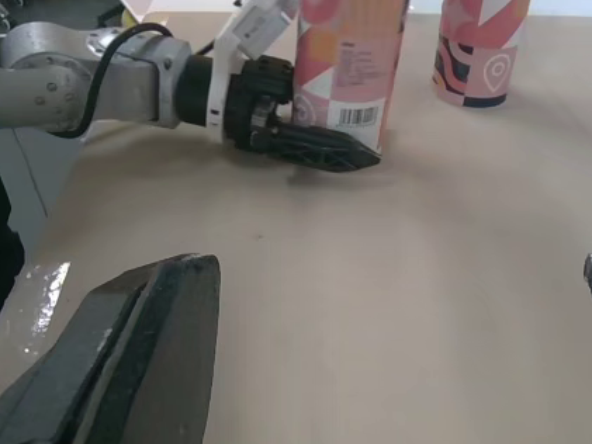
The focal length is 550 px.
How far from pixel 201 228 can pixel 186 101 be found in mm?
102

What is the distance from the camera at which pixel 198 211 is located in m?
0.353

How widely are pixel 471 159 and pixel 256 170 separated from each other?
6.15 inches

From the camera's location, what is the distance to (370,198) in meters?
0.358

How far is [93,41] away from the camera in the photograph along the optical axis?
0.386 m

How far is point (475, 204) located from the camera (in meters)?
0.350

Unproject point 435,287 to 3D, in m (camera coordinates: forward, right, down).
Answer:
(0.293, 0.076, 0.035)

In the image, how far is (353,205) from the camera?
35.2cm

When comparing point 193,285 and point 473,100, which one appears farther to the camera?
point 473,100

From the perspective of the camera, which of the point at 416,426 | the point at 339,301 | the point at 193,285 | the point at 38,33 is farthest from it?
the point at 38,33

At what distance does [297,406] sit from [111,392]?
18.8 centimetres

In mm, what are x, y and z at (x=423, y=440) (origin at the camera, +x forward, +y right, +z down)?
(223, 53, 91)

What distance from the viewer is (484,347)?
0.848 feet

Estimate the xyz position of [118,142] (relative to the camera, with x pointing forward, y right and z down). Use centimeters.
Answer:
(41.9, -12.9, -5.9)

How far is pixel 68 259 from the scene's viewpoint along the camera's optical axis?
1.059 ft

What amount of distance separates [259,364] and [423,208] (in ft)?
0.505

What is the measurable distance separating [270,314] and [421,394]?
3.37 inches

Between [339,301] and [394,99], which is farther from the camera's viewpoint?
[394,99]

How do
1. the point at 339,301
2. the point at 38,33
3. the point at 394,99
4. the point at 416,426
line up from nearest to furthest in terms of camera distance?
1. the point at 416,426
2. the point at 339,301
3. the point at 38,33
4. the point at 394,99

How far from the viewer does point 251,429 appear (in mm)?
232

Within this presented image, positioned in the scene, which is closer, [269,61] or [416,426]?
[416,426]

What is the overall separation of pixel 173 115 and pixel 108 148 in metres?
0.056

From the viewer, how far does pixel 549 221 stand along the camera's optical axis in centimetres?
33.4
